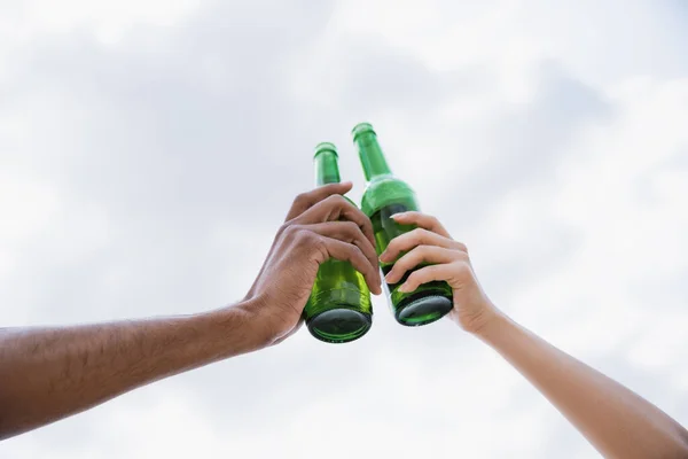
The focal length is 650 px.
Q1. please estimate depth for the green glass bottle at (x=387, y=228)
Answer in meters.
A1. 0.599 meters from the camera.

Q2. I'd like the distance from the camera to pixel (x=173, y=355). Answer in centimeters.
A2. Its depth is about 47.0 centimeters.

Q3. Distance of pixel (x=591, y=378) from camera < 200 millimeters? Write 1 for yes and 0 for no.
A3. 0

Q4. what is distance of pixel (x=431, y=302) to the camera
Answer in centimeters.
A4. Its depth is about 54.7 centimeters.

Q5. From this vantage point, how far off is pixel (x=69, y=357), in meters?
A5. 0.433 meters from the camera.

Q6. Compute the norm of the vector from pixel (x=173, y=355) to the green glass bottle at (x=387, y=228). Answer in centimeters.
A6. It's about 22.8 centimeters.

